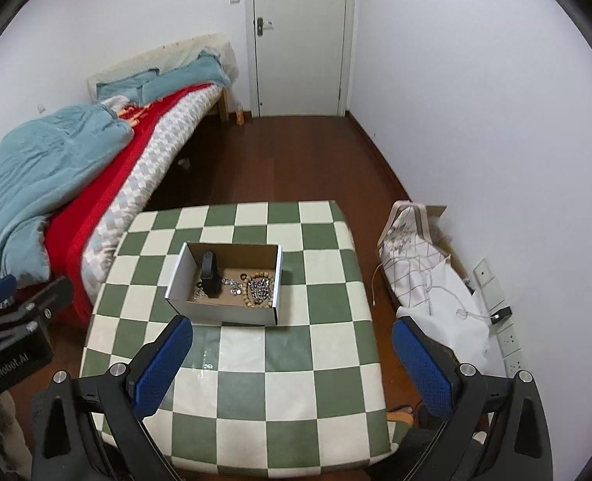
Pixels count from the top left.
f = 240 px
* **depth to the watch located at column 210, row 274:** 397 millimeters
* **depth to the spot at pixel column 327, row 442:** 258 millimeters
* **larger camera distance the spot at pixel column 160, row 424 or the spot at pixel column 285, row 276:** the spot at pixel column 285, row 276
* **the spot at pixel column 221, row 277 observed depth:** 446 millimeters
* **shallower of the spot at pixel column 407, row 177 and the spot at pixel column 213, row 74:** the spot at pixel column 407, row 177
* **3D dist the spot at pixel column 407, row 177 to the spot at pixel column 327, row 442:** 1299 millimeters
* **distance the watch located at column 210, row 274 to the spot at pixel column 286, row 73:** 2156 millimeters
